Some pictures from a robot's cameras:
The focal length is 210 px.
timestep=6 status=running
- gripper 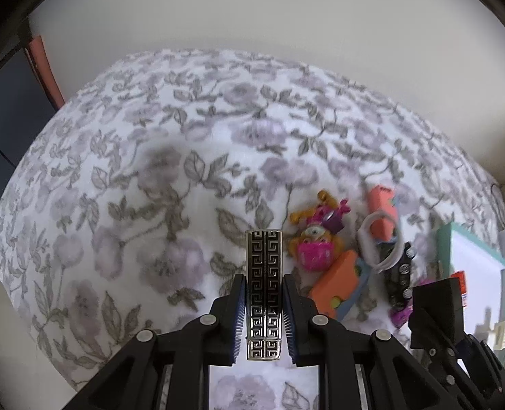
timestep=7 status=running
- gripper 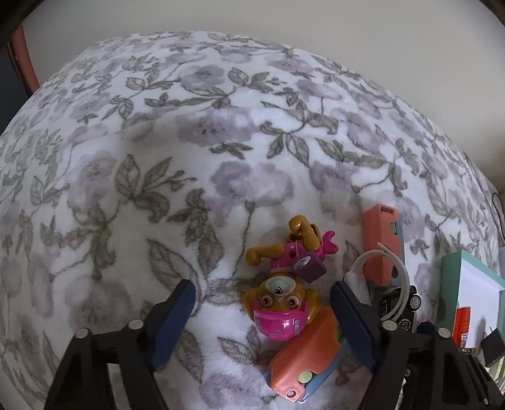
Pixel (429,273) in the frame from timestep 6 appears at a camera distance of 18.4 centimeters.
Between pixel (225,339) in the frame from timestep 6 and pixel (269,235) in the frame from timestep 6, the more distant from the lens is pixel (269,235) in the frame from timestep 6.
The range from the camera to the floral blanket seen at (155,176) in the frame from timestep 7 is 16.3 centimeters.
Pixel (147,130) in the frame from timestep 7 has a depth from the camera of 17.6 centimeters.
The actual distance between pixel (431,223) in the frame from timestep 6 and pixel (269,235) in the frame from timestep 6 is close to 26.2 centimeters.
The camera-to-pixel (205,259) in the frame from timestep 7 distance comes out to 14.1 centimeters.
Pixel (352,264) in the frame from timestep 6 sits 17.1 centimeters from the camera.
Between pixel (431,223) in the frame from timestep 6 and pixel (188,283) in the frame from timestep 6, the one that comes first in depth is pixel (188,283) in the frame from timestep 6.
